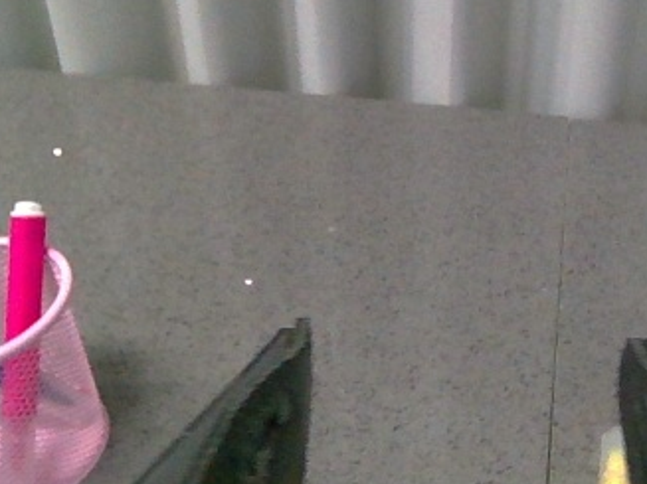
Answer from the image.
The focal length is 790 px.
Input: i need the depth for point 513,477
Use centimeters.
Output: Estimated at 36 centimeters.
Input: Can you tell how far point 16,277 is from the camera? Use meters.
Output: The depth is 0.35 meters.
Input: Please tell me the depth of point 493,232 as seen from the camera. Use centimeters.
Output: Looks like 52 centimeters.
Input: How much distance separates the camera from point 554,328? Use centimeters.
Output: 44 centimeters.
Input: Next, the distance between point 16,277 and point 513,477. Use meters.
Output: That's roughly 0.23 meters.
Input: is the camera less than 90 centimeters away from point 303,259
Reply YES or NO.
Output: YES.
